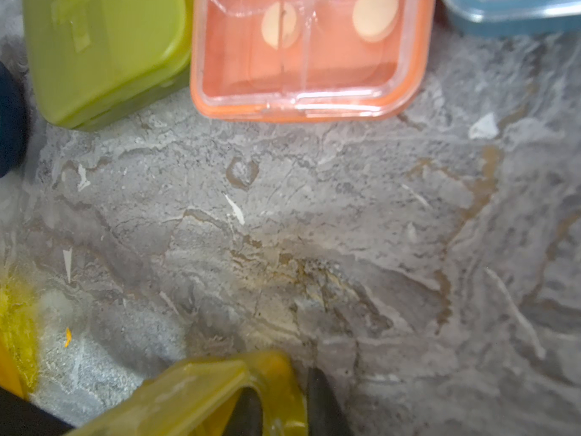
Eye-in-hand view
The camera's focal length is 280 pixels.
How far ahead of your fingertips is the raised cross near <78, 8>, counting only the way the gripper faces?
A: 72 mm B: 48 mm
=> A: 72 mm
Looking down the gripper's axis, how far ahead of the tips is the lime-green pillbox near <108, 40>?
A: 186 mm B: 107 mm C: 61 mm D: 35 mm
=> C: 61 mm
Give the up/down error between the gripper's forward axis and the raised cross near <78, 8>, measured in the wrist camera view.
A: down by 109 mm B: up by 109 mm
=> B: up by 109 mm
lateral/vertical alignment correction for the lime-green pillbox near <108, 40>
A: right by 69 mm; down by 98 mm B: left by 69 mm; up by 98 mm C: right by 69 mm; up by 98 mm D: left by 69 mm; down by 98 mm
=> B: left by 69 mm; up by 98 mm
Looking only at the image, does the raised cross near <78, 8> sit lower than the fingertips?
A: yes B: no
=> B: no
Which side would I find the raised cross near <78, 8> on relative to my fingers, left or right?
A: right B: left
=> B: left
